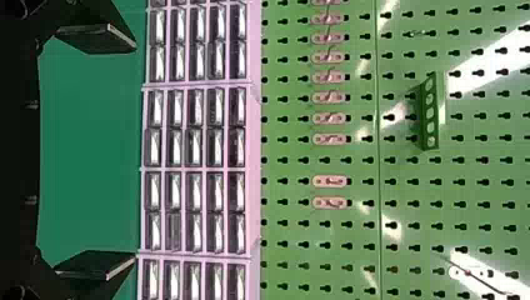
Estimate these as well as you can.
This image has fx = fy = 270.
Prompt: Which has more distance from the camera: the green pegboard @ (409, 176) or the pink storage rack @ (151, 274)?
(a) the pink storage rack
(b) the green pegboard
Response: b

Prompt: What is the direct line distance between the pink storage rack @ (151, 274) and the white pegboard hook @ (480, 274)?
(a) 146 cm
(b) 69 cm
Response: b

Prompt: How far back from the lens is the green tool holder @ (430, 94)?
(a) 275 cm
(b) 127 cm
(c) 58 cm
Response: c

